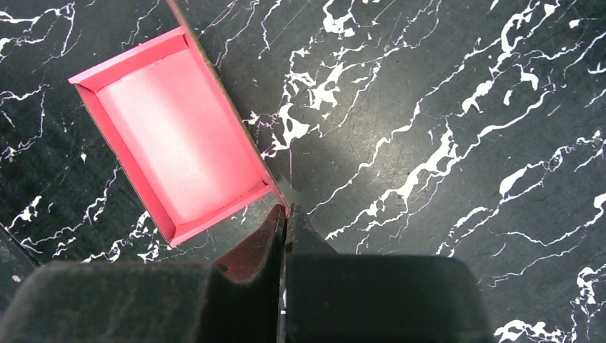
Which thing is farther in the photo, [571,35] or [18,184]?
[18,184]

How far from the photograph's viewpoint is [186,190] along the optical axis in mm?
239

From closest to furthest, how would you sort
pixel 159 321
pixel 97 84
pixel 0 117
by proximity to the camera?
pixel 159 321
pixel 97 84
pixel 0 117

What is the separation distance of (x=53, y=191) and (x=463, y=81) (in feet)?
1.120

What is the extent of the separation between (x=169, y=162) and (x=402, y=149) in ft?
0.590

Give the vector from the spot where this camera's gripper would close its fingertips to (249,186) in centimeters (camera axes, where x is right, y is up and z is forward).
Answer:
(-3.5, 0.8, 9.2)

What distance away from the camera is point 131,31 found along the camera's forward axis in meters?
0.238

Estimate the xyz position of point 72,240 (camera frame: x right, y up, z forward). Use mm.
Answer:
(-197, -56, 261)

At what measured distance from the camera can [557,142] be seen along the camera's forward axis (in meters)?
0.235

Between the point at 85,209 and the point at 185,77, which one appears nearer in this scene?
the point at 185,77

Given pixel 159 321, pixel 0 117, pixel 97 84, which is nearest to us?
pixel 159 321

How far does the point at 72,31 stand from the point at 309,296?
303 millimetres

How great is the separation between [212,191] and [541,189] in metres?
0.256

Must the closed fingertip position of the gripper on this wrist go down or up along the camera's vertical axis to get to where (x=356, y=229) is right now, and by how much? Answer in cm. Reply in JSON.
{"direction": "down", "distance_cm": 2.6}

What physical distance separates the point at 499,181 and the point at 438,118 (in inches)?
2.72

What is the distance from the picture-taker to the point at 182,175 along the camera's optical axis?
0.238 meters

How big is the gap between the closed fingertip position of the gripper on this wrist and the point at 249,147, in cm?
9.8

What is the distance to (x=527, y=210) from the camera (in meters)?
0.242

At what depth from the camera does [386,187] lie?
244 mm

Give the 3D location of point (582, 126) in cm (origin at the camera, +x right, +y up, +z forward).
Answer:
(21.1, 3.6, 23.2)

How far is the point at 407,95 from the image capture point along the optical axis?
23.5 cm

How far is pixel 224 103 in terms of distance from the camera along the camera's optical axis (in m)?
0.230

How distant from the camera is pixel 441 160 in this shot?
0.240 m

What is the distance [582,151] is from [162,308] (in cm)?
30.7

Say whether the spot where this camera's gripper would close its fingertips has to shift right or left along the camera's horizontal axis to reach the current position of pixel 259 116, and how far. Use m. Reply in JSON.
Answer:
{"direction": "left", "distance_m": 0.027}

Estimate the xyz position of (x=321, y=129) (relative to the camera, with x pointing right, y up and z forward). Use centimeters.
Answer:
(1.4, 3.5, 24.1)
